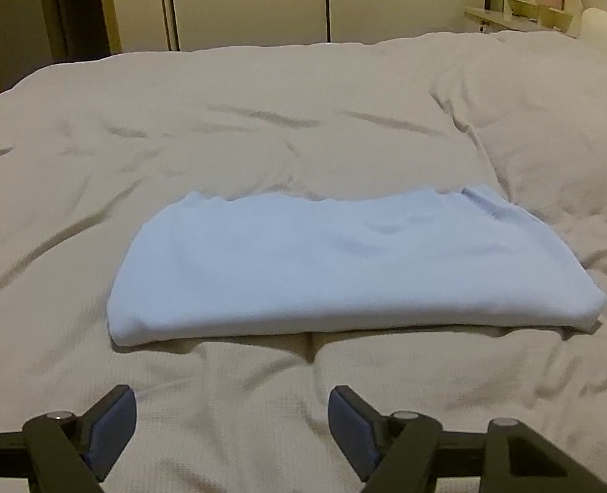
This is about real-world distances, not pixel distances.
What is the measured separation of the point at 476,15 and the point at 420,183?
1.76 meters

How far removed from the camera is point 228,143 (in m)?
0.70

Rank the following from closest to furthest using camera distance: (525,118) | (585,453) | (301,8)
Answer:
(585,453) < (525,118) < (301,8)

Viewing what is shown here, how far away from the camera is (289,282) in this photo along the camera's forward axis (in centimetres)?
36.1

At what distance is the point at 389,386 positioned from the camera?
30.1cm

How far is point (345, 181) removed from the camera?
60.2 cm

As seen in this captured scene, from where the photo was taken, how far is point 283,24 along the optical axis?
6.866 feet

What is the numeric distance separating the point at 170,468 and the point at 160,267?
7.17 inches

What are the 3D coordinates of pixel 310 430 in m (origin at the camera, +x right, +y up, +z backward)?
(0.007, -0.117, -0.279)

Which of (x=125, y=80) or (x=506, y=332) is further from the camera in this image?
(x=125, y=80)

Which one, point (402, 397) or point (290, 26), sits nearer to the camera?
point (402, 397)

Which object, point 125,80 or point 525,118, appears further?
point 125,80

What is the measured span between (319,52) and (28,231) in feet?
3.16

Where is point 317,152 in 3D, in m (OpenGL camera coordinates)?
(0.022, 0.138, -0.670)

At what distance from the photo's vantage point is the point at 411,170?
63.1 centimetres

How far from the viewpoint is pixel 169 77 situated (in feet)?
3.33

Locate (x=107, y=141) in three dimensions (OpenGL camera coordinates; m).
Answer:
(-0.313, 0.179, -0.692)

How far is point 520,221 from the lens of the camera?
19.64 inches

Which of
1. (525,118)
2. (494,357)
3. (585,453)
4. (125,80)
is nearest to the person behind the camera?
(585,453)

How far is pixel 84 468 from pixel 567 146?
0.73 m

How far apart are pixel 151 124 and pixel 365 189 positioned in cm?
39.3

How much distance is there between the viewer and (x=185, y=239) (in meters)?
0.42

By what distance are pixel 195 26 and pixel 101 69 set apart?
105.7cm
